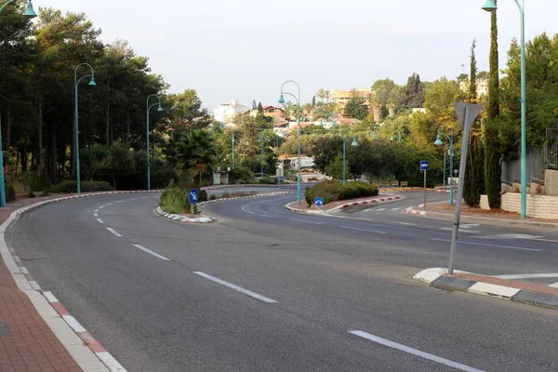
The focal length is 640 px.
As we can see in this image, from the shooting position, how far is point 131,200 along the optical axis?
46.0 metres

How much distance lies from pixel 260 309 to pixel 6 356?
3409mm

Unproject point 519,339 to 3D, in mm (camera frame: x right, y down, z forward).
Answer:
(2599, 1664, 6957)

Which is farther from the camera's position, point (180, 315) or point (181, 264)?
point (181, 264)

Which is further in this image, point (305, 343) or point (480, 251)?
point (480, 251)

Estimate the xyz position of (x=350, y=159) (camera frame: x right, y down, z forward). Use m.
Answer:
(8.61, -3.21, 77.88)

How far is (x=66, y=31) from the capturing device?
62.9m

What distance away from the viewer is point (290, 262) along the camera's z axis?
13.4 metres

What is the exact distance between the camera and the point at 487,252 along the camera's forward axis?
603 inches

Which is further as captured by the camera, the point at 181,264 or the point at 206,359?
the point at 181,264

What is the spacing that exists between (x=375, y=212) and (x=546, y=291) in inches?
1140

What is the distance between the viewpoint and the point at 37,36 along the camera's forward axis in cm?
6150

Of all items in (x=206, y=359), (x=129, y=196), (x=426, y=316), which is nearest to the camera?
(x=206, y=359)

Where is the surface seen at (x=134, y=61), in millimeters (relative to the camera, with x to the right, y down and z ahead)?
(-17251, -14810, 76750)

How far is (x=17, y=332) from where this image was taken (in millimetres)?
7176

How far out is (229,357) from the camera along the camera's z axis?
6328 mm

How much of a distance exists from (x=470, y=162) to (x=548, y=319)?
29061 mm

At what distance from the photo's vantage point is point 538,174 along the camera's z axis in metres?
30.8

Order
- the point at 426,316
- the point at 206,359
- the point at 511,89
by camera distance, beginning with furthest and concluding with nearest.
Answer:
the point at 511,89 > the point at 426,316 > the point at 206,359

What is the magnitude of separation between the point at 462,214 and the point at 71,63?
45884 mm

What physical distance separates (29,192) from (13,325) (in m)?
40.5

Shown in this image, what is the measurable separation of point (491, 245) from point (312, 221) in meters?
11.7

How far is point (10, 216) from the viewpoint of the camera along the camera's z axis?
85.8ft
